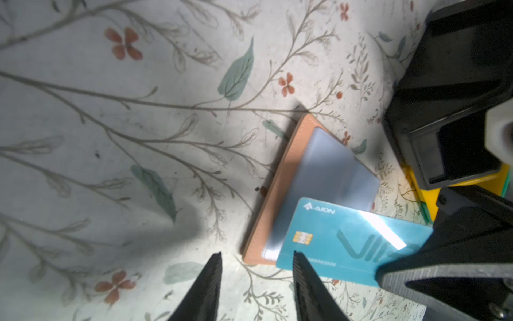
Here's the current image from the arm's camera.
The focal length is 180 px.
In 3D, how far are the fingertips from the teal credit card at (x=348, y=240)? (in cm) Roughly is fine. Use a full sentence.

The distance from the fingertips to the teal credit card at (x=348, y=240) is 6 centimetres.

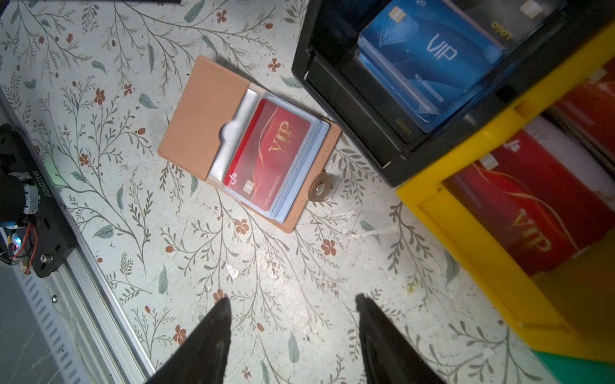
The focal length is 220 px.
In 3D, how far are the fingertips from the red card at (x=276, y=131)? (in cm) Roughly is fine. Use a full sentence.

The distance from the fingertips to the red card at (x=276, y=131) is 15 centimetres.

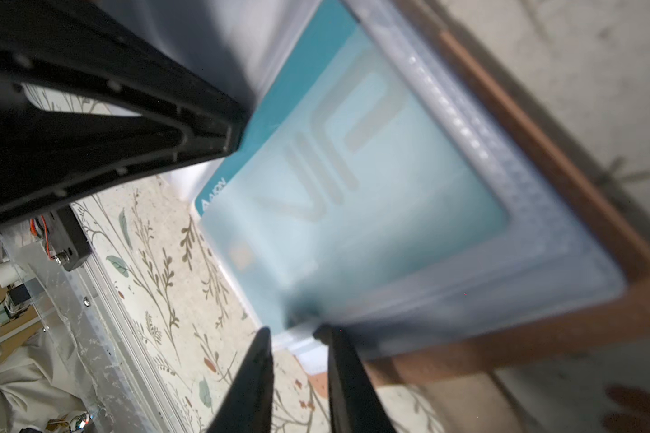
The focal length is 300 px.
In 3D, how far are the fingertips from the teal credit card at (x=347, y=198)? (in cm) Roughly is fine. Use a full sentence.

The distance from the fingertips to the teal credit card at (x=347, y=198) is 5 centimetres.

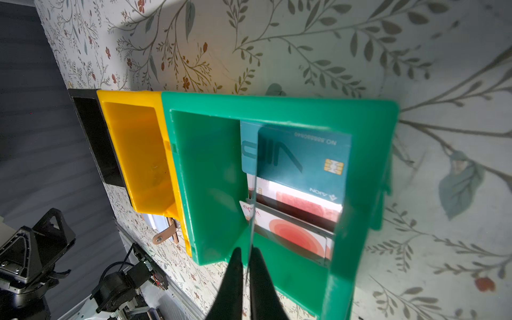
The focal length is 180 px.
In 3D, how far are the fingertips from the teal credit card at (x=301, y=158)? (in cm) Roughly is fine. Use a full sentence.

The distance from the fingertips to the teal credit card at (x=301, y=158) is 8 centimetres.

